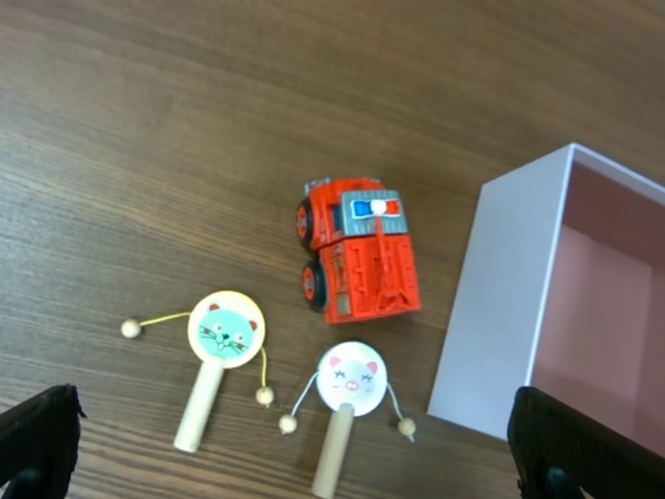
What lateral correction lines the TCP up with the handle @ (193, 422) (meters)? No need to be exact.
left 0.06 meters

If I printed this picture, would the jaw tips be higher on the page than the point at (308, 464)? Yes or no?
yes

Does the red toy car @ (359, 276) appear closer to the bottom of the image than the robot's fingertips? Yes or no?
no

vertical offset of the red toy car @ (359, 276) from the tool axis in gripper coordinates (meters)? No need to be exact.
down 0.06 meters

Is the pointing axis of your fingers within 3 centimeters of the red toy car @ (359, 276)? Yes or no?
no

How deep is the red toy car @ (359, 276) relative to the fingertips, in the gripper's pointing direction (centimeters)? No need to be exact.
16 centimeters

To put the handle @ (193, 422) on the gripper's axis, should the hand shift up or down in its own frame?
down

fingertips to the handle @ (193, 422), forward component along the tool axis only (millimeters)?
128 millimeters

